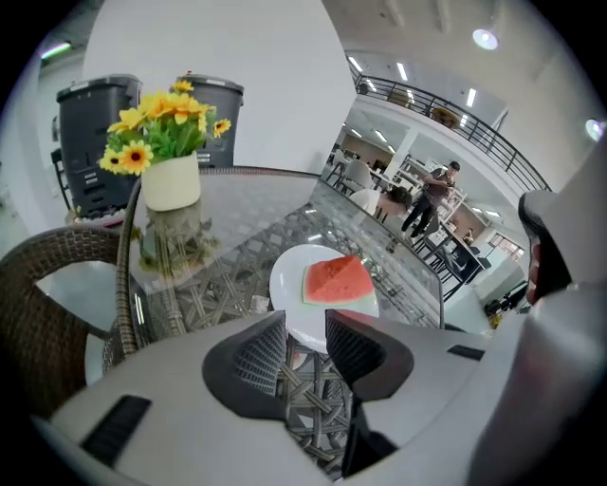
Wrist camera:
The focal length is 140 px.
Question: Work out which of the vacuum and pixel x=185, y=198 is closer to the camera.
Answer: Not in the image.

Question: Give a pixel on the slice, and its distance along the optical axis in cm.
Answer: x=339, y=281, 15.4 cm

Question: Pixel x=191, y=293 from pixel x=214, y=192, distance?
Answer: 21.9 cm.

